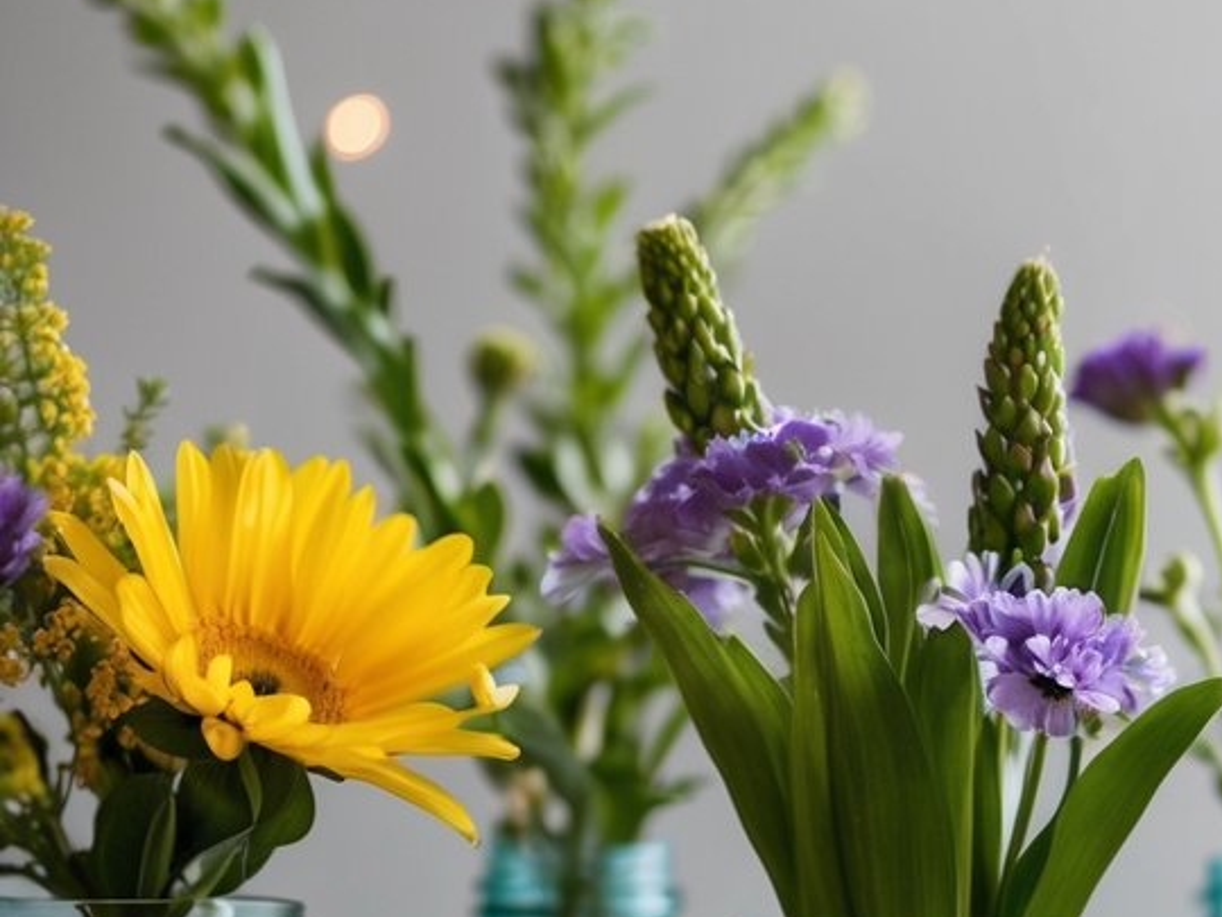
Of the two, the spot at pixel (670, 84) and the spot at pixel (238, 687), the farther is the spot at pixel (670, 84).
Relative to the camera, the yellow daisy flower @ (304, 616) sits at a depth of 81.4 centimetres.
The spot at pixel (965, 112) sits 111.0 centimetres from the camera.
In camera coordinates, the spot at pixel (14, 447) has a depth of 84.7 centimetres.
